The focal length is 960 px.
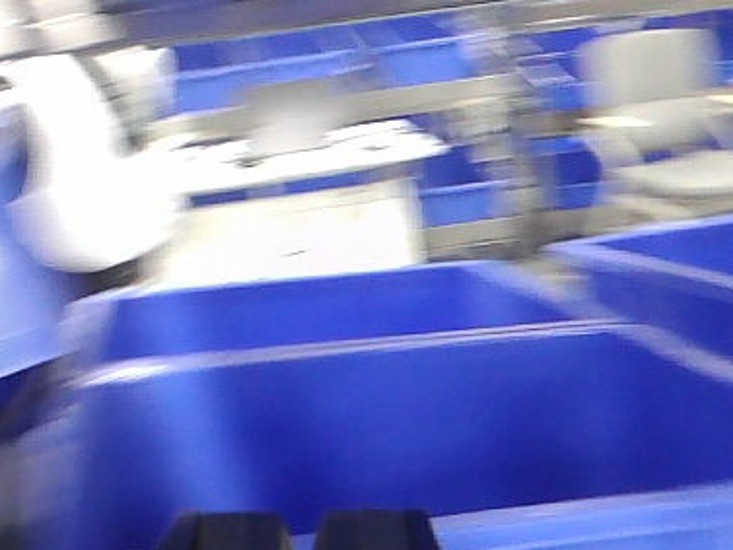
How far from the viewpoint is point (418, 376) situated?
2.551 feet

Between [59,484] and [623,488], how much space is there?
0.477m

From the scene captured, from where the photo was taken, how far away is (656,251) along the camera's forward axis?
1.147 m

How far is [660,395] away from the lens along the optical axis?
74.8cm

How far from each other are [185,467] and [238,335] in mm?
285

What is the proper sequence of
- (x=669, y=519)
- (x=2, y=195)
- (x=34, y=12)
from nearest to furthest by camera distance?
(x=669, y=519), (x=2, y=195), (x=34, y=12)

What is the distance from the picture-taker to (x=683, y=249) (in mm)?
1157

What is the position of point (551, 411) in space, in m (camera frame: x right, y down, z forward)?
(0.152, 0.113, 0.803)

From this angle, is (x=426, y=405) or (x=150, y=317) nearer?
(x=426, y=405)

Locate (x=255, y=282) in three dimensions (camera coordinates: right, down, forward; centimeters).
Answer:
(-12.0, 0.8, 102.7)

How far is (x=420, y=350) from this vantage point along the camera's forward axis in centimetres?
77.7

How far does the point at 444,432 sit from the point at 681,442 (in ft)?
0.587

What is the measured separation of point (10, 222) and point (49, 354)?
100 mm

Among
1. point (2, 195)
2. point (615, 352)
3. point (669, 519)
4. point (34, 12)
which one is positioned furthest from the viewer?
point (34, 12)

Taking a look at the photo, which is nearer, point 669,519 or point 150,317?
point 669,519

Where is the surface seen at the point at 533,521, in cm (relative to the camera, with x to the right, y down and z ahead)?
(8.5, 12.6, 49.4)

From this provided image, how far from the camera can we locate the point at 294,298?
1033mm

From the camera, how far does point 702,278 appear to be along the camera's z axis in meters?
0.937

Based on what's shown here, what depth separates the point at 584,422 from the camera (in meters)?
0.809

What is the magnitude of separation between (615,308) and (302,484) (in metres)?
0.494

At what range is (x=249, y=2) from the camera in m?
1.029

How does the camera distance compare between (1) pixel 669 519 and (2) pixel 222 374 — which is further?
(2) pixel 222 374

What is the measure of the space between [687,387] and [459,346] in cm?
17.2
